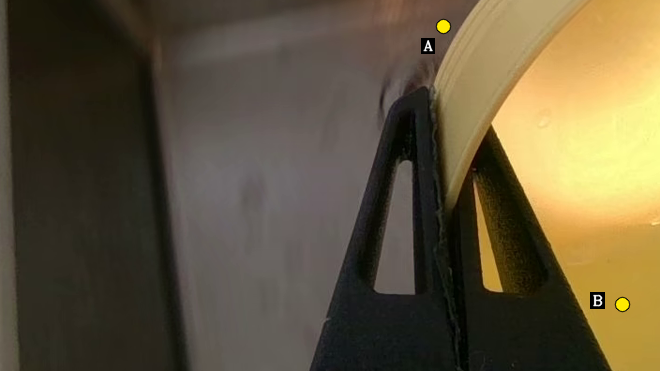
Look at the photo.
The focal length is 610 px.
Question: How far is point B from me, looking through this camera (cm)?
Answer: 17.6cm, roughly.

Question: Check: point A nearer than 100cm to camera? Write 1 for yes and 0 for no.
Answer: 1

